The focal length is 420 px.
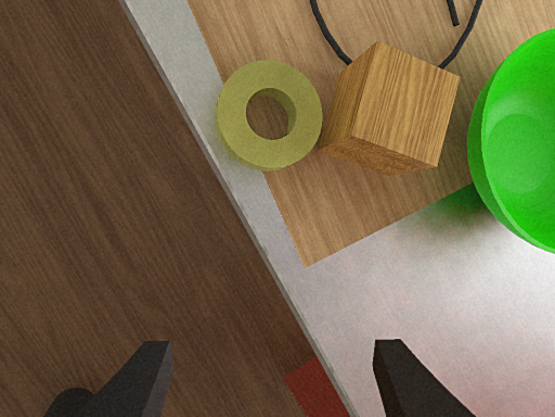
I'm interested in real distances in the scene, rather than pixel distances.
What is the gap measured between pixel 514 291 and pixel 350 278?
5.35 inches

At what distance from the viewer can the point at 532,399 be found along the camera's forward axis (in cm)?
32.3

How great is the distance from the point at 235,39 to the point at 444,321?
0.245 meters

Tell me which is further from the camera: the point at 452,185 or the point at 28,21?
the point at 28,21

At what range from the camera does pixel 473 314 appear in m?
0.311

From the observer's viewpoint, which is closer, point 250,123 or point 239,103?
point 239,103

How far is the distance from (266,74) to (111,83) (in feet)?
2.389

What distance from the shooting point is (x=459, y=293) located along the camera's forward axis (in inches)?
12.15

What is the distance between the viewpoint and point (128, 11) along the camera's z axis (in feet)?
0.872

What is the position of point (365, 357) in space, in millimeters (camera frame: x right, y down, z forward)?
(61, 103, 290)

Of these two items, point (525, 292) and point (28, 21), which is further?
point (28, 21)

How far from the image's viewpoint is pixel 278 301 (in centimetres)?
95.4

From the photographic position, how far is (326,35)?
282mm

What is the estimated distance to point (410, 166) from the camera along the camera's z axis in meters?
0.257

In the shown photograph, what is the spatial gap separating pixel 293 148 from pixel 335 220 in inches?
2.39

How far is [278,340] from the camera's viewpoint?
952 mm

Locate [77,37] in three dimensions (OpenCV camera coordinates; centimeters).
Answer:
(-41.1, -35.1, 86.0)
